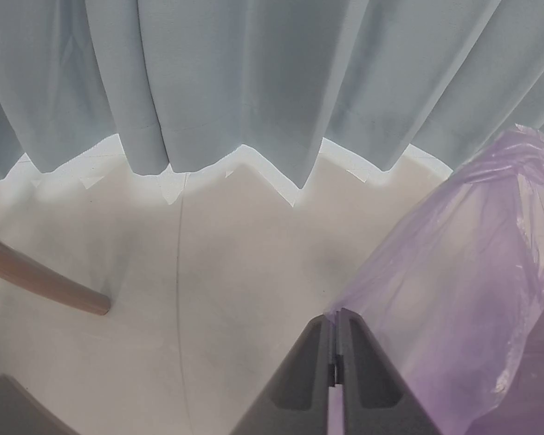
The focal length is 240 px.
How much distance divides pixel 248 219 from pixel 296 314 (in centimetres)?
16.0

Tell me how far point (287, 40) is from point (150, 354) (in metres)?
0.414

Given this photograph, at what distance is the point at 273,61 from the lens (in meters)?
0.272

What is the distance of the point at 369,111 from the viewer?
1.193ft

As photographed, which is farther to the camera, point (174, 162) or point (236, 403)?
point (174, 162)

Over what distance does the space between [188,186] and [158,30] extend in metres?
0.250

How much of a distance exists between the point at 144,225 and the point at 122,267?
71 mm

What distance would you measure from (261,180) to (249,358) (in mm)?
281

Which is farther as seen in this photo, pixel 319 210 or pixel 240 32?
pixel 319 210

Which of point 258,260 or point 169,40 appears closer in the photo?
point 169,40

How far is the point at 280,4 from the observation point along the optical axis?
211 mm

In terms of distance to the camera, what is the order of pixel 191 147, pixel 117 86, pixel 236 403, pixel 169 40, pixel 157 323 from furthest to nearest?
pixel 191 147, pixel 157 323, pixel 236 403, pixel 117 86, pixel 169 40

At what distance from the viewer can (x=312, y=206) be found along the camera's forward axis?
0.410m

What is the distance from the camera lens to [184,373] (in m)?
0.272

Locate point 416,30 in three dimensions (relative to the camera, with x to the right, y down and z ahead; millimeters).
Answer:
(184, -256, 226)

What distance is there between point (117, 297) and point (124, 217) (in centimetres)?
12.3

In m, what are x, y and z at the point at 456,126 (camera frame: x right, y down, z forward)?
(0.382, -0.188, 0.382)

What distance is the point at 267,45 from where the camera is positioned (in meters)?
0.261

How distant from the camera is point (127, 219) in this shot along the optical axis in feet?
1.193

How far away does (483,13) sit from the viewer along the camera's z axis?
0.153m

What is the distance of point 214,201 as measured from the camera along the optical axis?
1.305ft

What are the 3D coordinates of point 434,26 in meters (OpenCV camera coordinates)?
(0.202, -0.254, 0.206)

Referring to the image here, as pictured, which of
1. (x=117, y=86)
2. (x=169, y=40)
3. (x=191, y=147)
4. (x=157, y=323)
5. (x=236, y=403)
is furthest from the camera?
(x=191, y=147)
